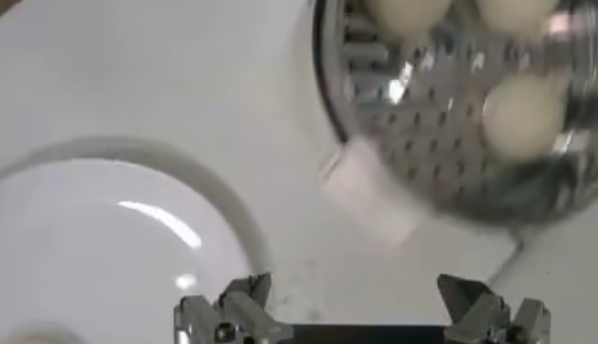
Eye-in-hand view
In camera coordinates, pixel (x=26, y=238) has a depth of 459 mm.
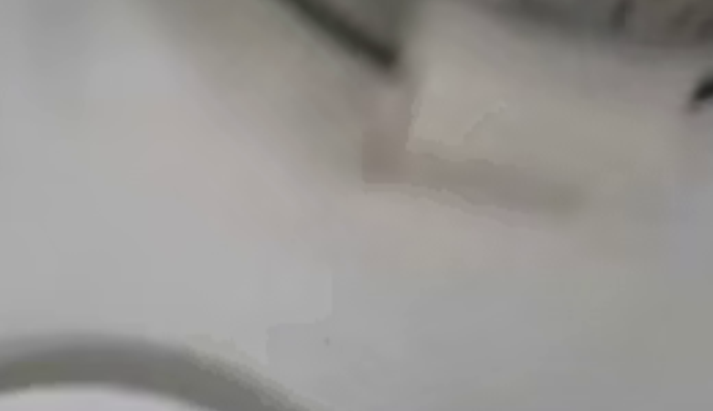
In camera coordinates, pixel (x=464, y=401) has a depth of 447 mm.
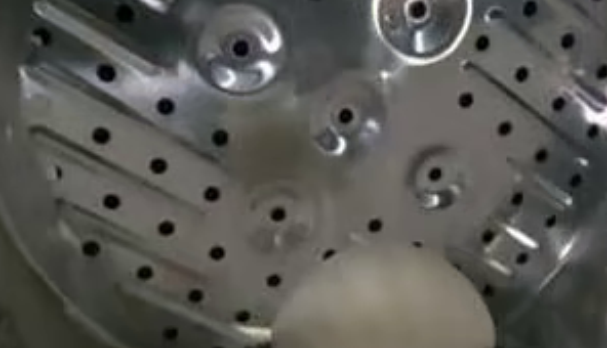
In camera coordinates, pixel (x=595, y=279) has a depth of 304 mm.
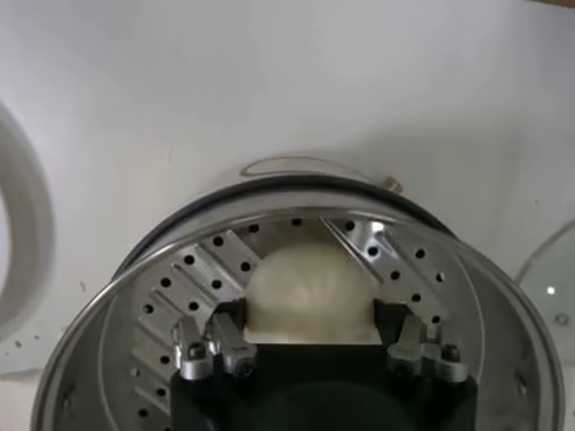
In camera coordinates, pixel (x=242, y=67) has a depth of 366 mm.
